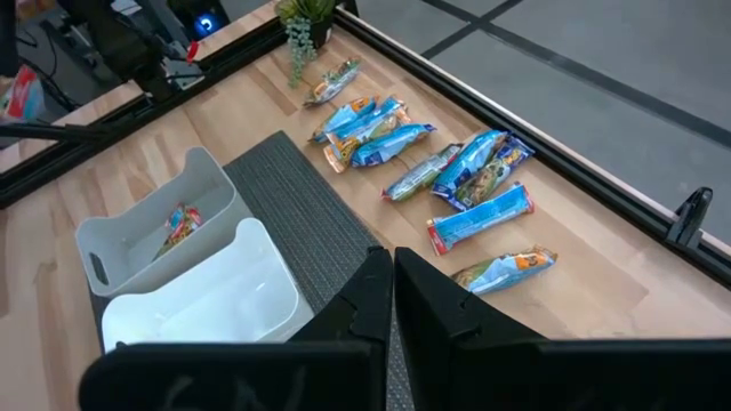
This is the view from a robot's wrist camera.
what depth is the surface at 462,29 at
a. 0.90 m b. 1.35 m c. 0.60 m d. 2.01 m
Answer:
d
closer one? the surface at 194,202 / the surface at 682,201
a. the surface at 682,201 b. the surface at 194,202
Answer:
b
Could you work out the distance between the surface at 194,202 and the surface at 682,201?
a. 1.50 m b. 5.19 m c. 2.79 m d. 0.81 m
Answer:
a
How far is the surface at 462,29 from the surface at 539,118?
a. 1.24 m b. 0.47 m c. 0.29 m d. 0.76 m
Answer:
d
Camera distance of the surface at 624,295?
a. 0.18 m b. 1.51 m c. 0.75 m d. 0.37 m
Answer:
d
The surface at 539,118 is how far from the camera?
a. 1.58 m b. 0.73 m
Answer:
a
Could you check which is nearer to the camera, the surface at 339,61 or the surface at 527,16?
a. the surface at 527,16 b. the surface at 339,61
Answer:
b
